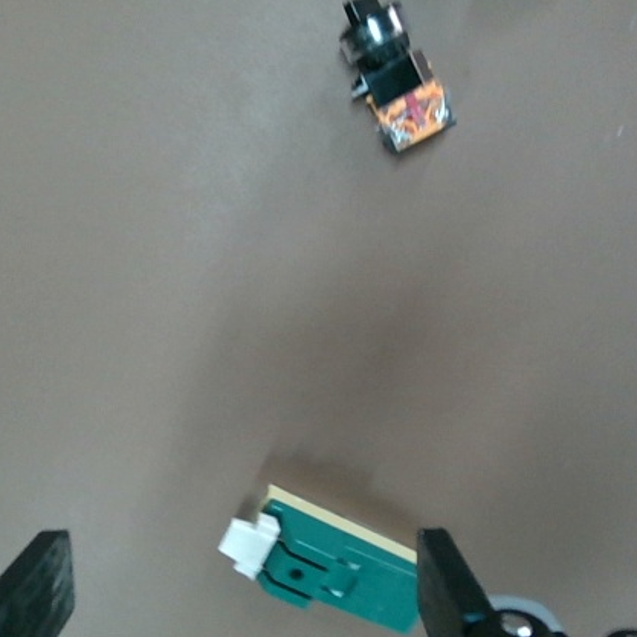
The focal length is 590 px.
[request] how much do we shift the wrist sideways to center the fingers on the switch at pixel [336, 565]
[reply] 4.5 centimeters right.
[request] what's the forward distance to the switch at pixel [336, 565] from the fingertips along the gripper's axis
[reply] 18.2 centimeters.
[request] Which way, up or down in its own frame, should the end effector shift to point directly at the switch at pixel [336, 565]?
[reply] Down.
